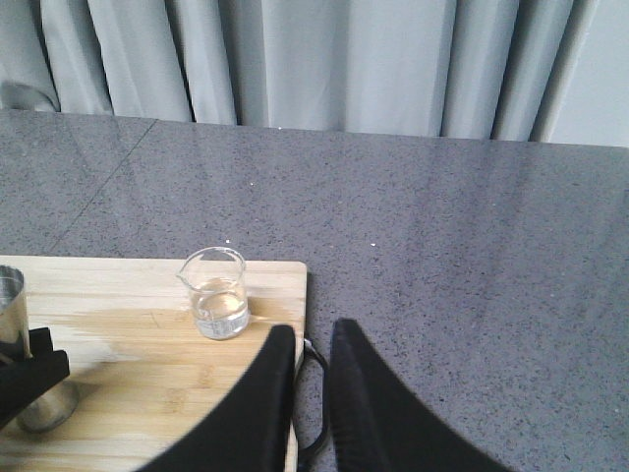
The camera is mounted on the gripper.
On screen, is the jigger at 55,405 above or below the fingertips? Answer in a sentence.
The jigger at 55,405 appears below the fingertips in the photo.
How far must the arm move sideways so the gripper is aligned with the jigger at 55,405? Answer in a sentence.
That's 7.1 in to the left.
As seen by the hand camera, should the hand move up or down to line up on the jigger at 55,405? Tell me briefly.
Down, in its own frame.
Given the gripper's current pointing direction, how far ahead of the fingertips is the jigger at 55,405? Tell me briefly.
About 6.8 in along the axis.
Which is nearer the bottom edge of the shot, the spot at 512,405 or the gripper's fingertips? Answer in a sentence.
The spot at 512,405 is nearer the bottom of the shot than the gripper's fingertips.
